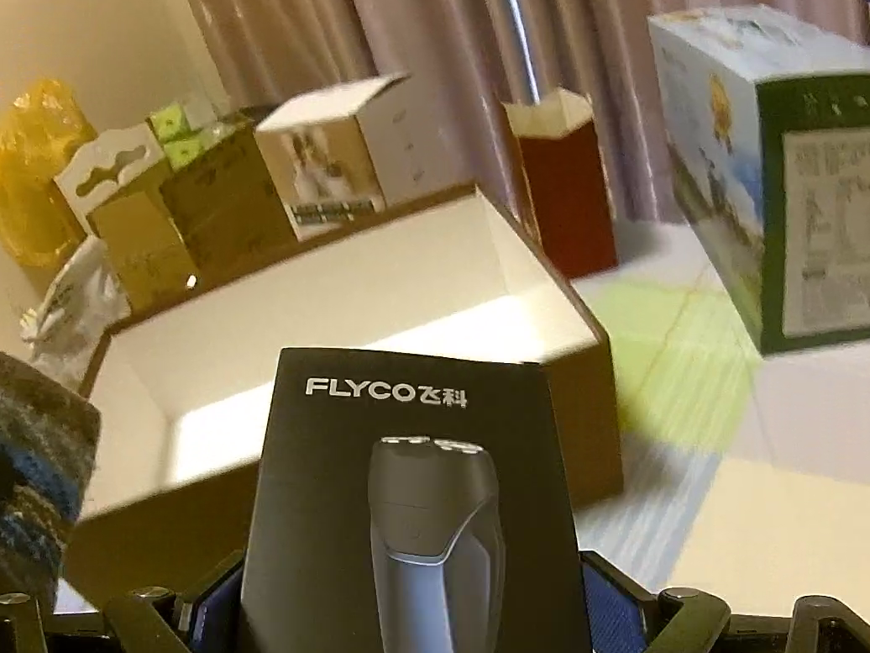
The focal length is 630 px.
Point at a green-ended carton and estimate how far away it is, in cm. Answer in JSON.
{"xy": [837, 208], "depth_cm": 31.9}
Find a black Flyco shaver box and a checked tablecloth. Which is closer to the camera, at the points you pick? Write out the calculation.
Black Flyco shaver box: pixel (413, 493), depth ≈ 12.8 cm
Checked tablecloth: pixel (837, 502), depth ≈ 30.5 cm
Comparison: 12.8 < 30.5
Answer: black Flyco shaver box
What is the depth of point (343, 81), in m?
1.51
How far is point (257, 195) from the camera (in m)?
1.35
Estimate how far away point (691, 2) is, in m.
0.98
